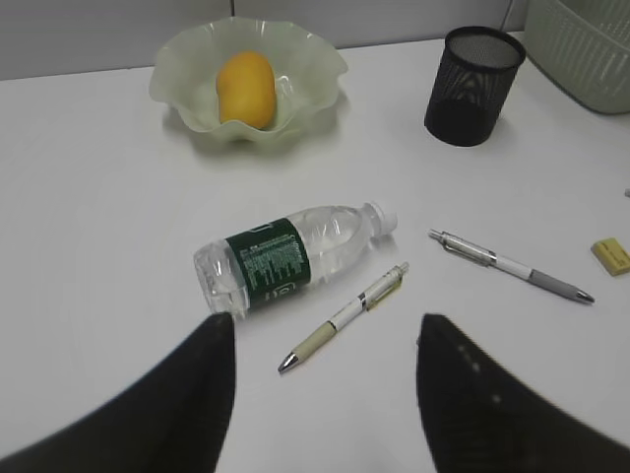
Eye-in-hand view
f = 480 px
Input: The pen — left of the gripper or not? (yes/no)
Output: No
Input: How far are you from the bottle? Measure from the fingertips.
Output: Around 25.8 centimeters
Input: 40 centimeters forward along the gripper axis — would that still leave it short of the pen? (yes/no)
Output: No
